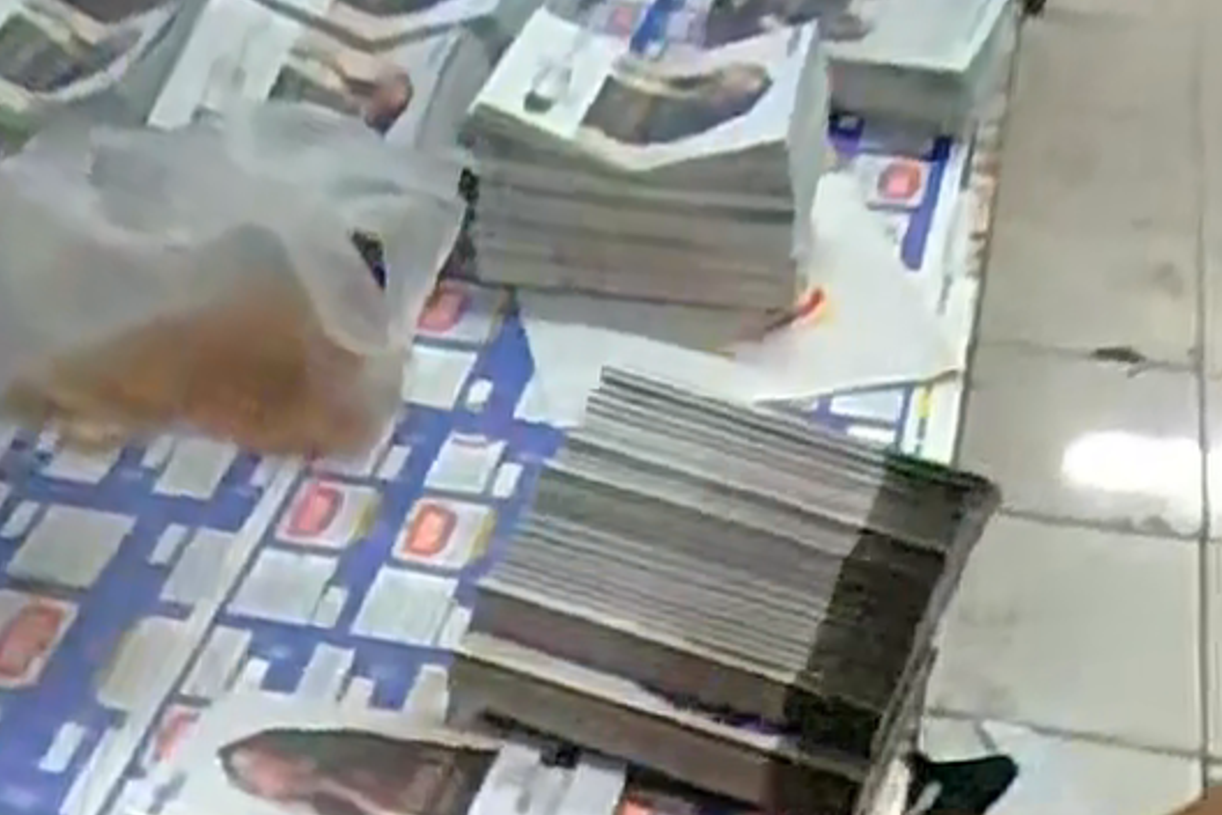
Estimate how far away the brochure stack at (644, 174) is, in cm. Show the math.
Edge pixels: (460, 143), (828, 143)
Physical size ≈ 20.5 cm
Size in pixels = 828 - 460 = 368 px
Focal length ≈ 1660 px
Depth = focal length × physical size / size in pixels = 1660 × 20.5 / 368 = 92.5 cm
